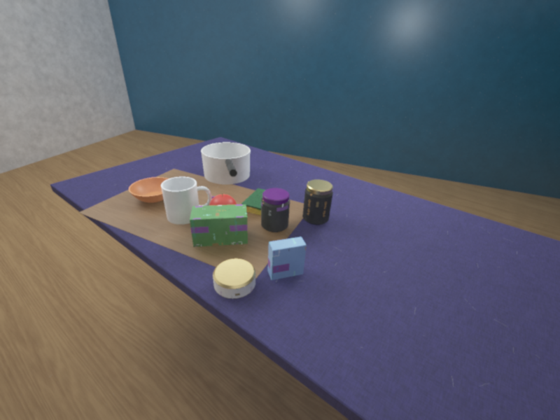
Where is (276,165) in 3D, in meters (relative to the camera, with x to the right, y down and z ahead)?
(-0.016, -0.181, 1.155)

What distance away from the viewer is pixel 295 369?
1.458 ft

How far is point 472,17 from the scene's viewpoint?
2114 mm

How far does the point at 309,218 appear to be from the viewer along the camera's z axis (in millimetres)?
780

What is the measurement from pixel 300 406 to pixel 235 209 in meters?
0.759

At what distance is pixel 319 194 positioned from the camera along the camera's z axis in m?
0.738

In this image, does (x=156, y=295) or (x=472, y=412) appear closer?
(x=472, y=412)

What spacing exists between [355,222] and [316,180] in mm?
169

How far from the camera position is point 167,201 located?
73.4 centimetres

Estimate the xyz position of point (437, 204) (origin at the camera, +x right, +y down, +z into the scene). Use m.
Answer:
(0.515, -0.017, 0.929)

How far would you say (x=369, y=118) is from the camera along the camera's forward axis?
2679 millimetres

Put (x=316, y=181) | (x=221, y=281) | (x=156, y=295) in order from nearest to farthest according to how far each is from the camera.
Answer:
(x=221, y=281), (x=316, y=181), (x=156, y=295)

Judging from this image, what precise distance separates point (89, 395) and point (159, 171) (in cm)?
81.4

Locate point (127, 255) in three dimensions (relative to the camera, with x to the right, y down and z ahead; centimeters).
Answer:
(-86.3, 25.5, 159.9)

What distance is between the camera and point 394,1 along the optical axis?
87.23 inches

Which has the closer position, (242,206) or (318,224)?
(242,206)

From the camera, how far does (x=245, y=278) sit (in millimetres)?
553

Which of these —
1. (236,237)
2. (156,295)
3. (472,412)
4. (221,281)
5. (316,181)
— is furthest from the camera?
(156,295)

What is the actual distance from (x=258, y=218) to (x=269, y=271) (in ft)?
0.732

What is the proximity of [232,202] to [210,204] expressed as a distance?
58 millimetres

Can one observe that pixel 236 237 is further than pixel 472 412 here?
Yes

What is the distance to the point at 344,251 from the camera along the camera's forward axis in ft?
2.288

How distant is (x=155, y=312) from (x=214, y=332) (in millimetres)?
298
